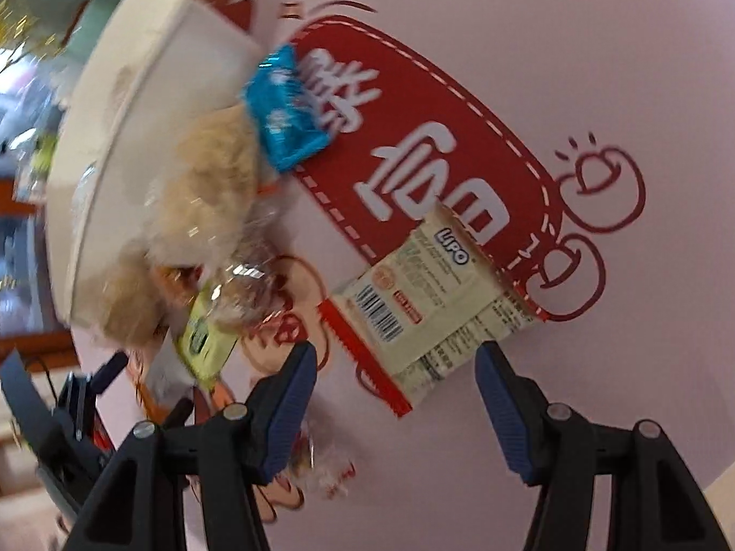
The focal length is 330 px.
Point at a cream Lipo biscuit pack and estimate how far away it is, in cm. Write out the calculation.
Pixel: (437, 300)
Opposite edges: (388, 254), (470, 358)
Apparent size = √((470 - 388)² + (358 - 254)²) = 132 px
Real size ≈ 5.6 cm
Distance = focal length × real size / apparent size = 330 × 5.6 / 132 = 14.0 cm
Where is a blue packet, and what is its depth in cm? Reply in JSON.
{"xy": [287, 117], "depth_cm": 15.8}
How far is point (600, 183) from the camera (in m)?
0.123
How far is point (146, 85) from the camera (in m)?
0.126
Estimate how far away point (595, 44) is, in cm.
11.8
